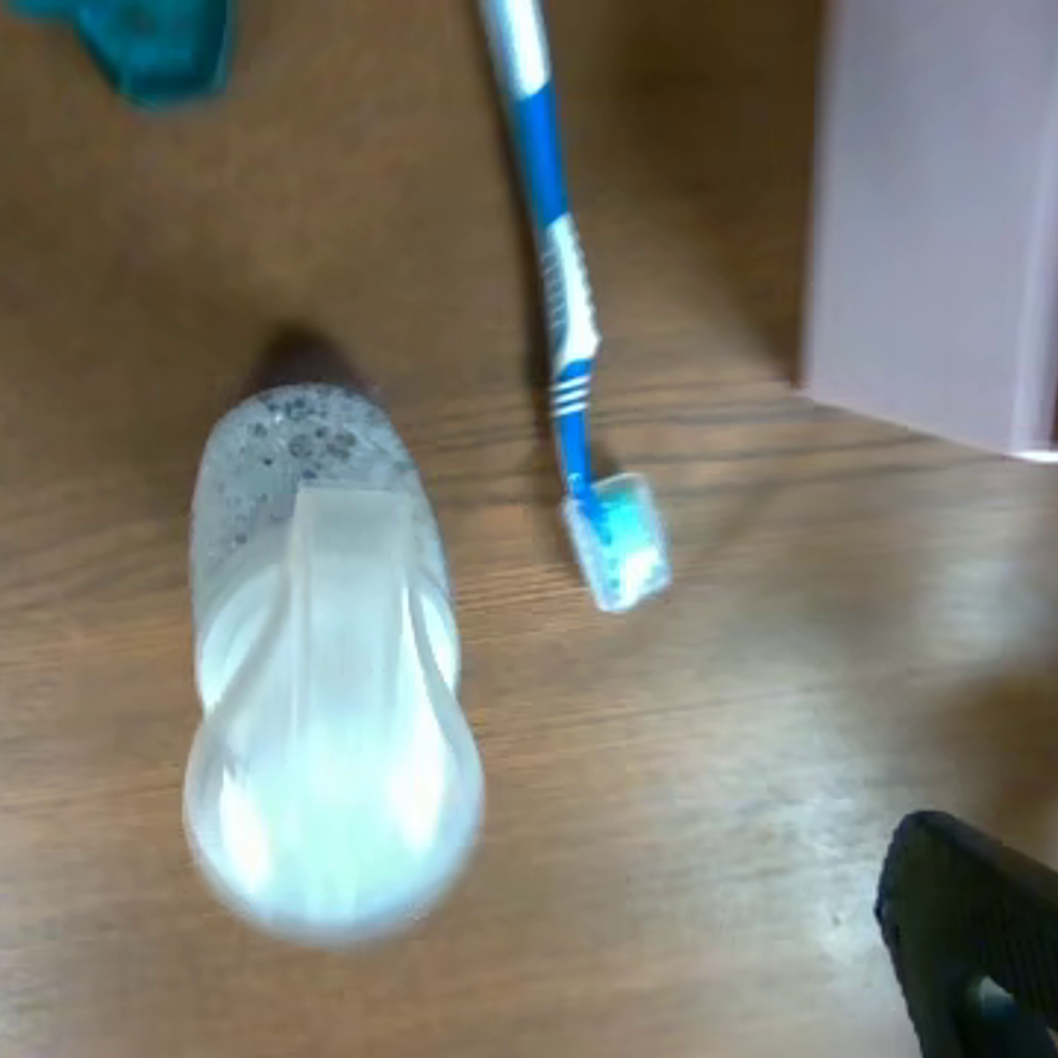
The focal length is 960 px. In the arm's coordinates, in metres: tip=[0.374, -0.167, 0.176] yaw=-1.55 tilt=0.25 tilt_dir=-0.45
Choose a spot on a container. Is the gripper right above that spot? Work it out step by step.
Container: pixel (968, 236)
Spot straight below the gripper: (414, 779)
Offset right in the picture ≈ 0.123 m
Offset up in the picture ≈ 0.069 m
Picture right, in the arm's axes = (cos(yaw), sin(yaw)) = (cos(-1.55), sin(-1.55)) = (0.021, -1.000)
Picture up, in the arm's axes = (-sin(yaw), cos(yaw)) = (1.000, 0.021)
Move = offset right × picture right + offset up × picture up = 0.123 × (0.021, -1.000) + 0.069 × (1.000, 0.021) = (0.072, -0.122) m
Target = tip + move = (0.374, -0.167) + (0.072, -0.122) = (0.446, -0.289) m
Length of the move = √(0.072² + (-0.122)²) = 0.142 m
Lined up (within 0.02 m)? 0.142 ≥ 0.02, so no
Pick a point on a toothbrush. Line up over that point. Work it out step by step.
Toothbrush: pixel (562, 327)
Spot straight below the gripper: (414, 779)
Offset right in the picture ≈ 0.053 m
Offset up in the picture ≈ 0.049 m
Picture right, in the arm's axes = (cos(yaw), sin(yaw)) = (cos(-1.55), sin(-1.55)) = (0.021, -1.000)
Picture up, in the arm's axes = (-sin(yaw), cos(yaw)) = (1.000, 0.021)
Move = offset right × picture right + offset up × picture up = 0.053 × (0.021, -1.000) + 0.049 × (1.000, 0.021) = (0.050, -0.052) m
Target = tip + move = (0.374, -0.167) + (0.050, -0.052) = (0.424, -0.219) m
Length of the move = √(0.050² + (-0.052)²) = 0.072 m
Lined up to begin with (within 0.02 m)? 0.072 ≥ 0.02, so no
